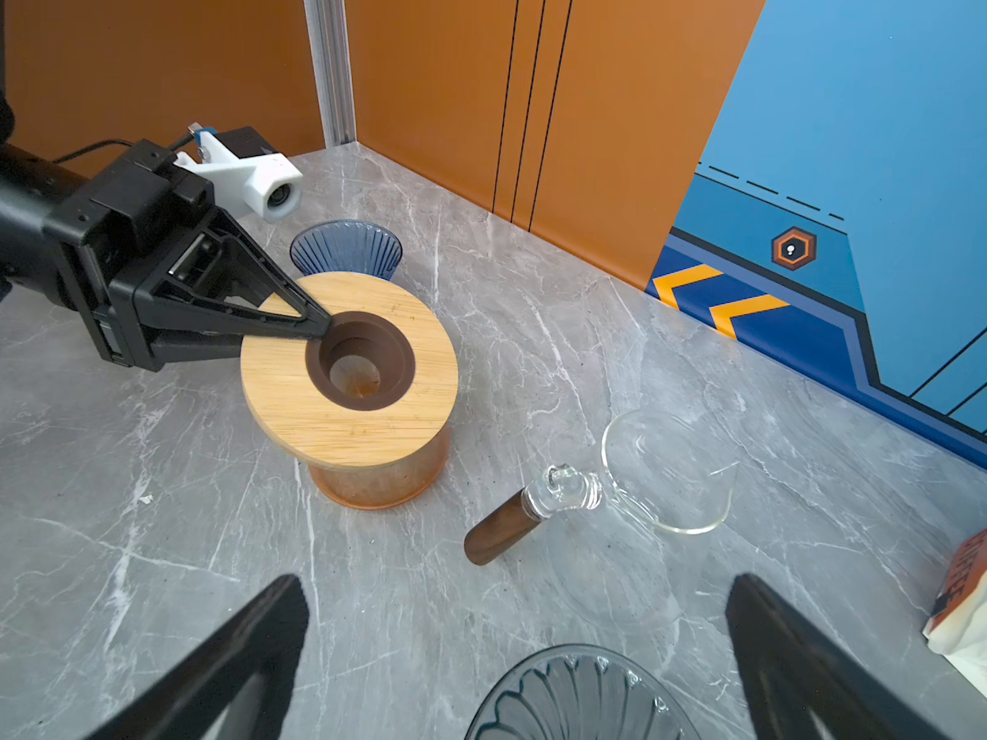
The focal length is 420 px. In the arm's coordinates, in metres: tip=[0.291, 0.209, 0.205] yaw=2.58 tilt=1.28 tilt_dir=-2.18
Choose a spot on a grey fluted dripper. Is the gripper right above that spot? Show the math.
Grey fluted dripper: at (576, 695)
Going straight down, the gripper lands at: (476, 700)
Gap right in the image ≈ 0.045 m
Gap up in the image ≈ 0.004 m
Image right, in the arm's axes = (cos(yaw), sin(yaw)) = (cos(2.58), sin(2.58)) = (-0.846, 0.533)
Image up, in the arm's axes = (-sin(yaw), cos(yaw)) = (-0.533, -0.846)
Move = gap right * image right + gap up * image up = 0.045 * (-0.846, 0.533) + 0.004 * (-0.533, -0.846) = (-0.040, 0.021) m
Target = tip + move = (0.291, 0.209) + (-0.040, 0.021) = (0.251, 0.230) m
Distance to move = sqrt((-0.040)^2 + 0.021^2) = 0.045 m
Lined up (within 0.02 m)? 0.045 >= 0.02, so no
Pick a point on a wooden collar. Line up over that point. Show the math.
Wooden collar: at (356, 423)
Going straight down, the gripper lands at: (476, 700)
Gap right in the image ≈ -0.076 m
Gap up in the image ≈ 0.110 m
Image right, in the arm's axes = (cos(yaw), sin(yaw)) = (cos(2.58), sin(2.58)) = (-0.846, 0.533)
Image up, in the arm's axes = (-sin(yaw), cos(yaw)) = (-0.533, -0.846)
Move = gap right * image right + gap up * image up = -0.076 * (-0.846, 0.533) + 0.110 * (-0.533, -0.846) = (0.006, -0.134) m
Target = tip + move = (0.291, 0.209) + (0.006, -0.134) = (0.297, 0.075) m
Distance to move = sqrt(0.006^2 + (-0.134)^2) = 0.134 m
Lined up to begin with (within 0.02 m)? 0.134 >= 0.02, so no
